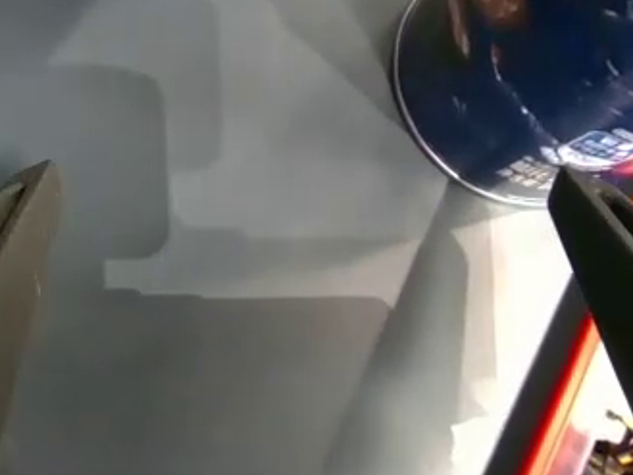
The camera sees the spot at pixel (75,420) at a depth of 13.5 cm.
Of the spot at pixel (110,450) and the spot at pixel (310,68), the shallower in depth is the spot at pixel (110,450).
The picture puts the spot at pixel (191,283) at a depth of 14.4 cm.
